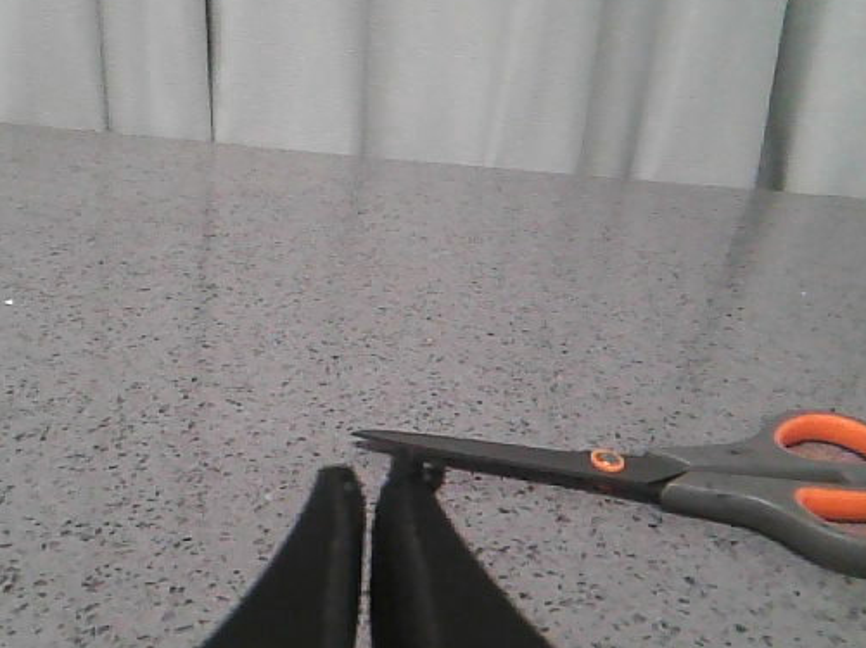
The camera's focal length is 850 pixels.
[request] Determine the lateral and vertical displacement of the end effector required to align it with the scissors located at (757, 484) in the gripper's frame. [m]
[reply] right: 0.12 and down: 0.08
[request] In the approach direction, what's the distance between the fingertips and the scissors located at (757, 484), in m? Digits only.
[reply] 0.13
